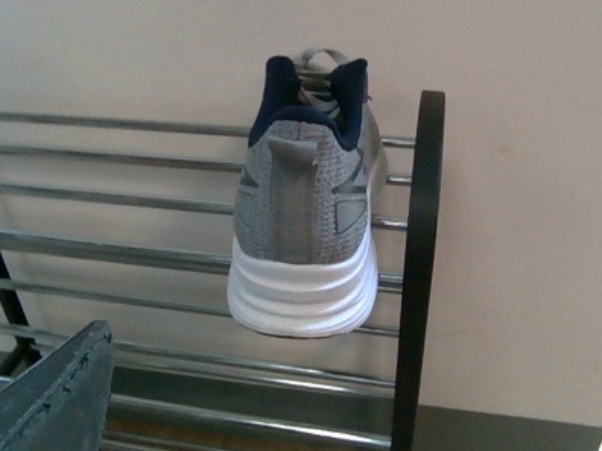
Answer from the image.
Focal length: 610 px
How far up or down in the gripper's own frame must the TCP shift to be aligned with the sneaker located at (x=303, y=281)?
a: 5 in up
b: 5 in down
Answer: b
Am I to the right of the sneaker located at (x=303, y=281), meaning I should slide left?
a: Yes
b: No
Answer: a
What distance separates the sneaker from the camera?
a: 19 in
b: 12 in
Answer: b
